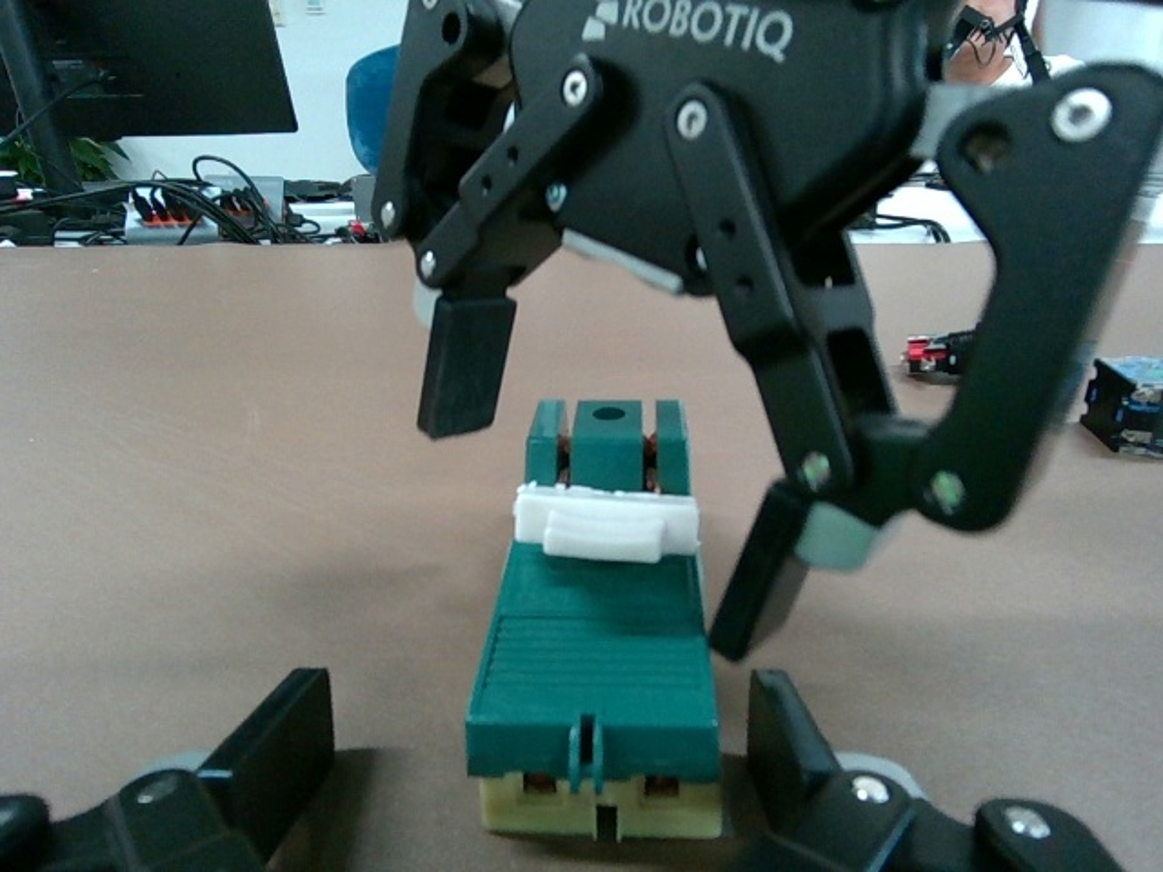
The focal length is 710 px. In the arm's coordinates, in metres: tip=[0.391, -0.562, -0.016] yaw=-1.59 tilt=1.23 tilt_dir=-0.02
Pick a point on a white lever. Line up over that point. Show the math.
White lever: pixel (609, 520)
Going straight down, the gripper lands at: (543, 710)
Gap right in the picture ~ 0.015 m
Gap up in the picture ~ -0.003 m
Picture right, in the arm's axes = (cos(yaw), sin(yaw)) = (cos(-1.59), sin(-1.59)) = (-0.019, -1.000)
Picture up, in the arm's axes = (-sin(yaw), cos(yaw)) = (1.000, -0.019)
Move = gap right * picture right + gap up * picture up = 0.015 * (-0.019, -1.000) + (-0.003) * (1.000, -0.019) = (-0.003, -0.015) m
New position = tip + move = (0.391, -0.562) + (-0.003, -0.015) = (0.388, -0.577) m
Distance to move = sqrt((-0.003)**2 + (-0.015)**2) = 0.015 m
Lined up already (within 0.02 m)? 0.015 < 0.02, so yes
